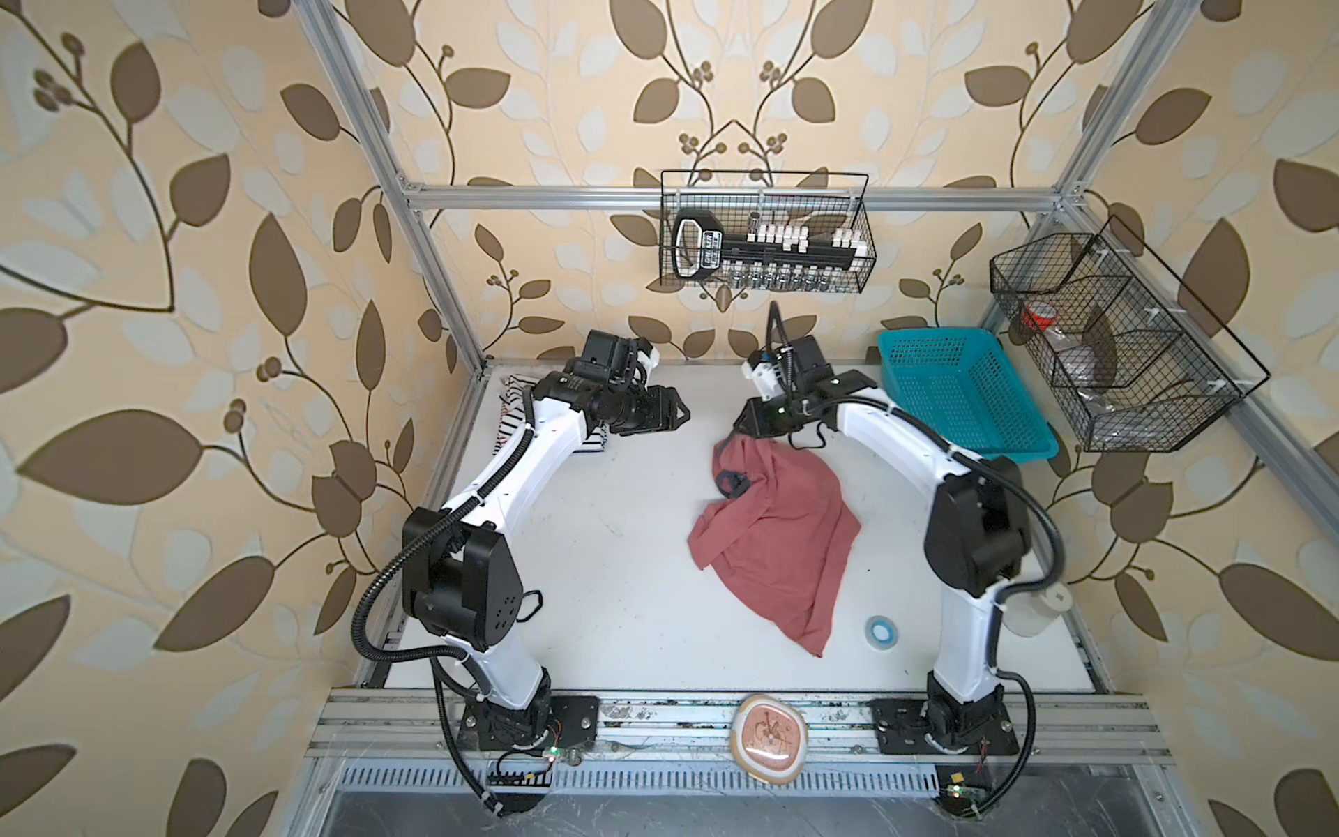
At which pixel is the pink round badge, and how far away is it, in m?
(769, 737), 0.719 m
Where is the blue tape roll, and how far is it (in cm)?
(881, 630), 84.3 cm
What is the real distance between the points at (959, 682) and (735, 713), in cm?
31.8
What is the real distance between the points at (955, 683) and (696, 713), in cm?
36.5
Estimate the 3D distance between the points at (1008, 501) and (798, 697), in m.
0.46
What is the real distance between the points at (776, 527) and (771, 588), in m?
0.10
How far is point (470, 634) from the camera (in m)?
0.47
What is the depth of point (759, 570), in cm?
90.5
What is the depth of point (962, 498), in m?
0.51
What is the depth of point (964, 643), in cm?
60.1
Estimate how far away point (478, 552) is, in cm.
44.6
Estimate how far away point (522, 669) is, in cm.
62.2
